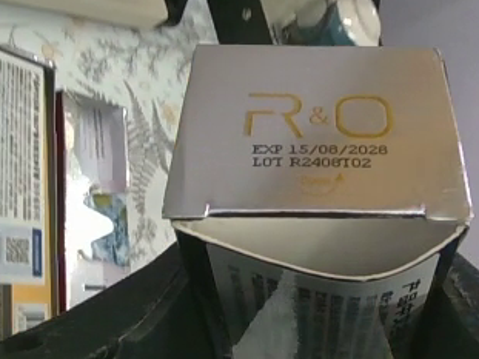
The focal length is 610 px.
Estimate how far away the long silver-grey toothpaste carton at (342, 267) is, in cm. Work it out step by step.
True size ≈ 4.3 cm
Endpoints: (187, 267), (448, 267)
Size in the image = 448 − 187 = 261 px
Distance from the camera = focal length × true size ÷ size in the image = 610 × 4.3 ÷ 261 = 10.0 cm
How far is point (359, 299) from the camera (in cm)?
9.8
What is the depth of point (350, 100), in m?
0.107
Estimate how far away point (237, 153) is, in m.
0.100
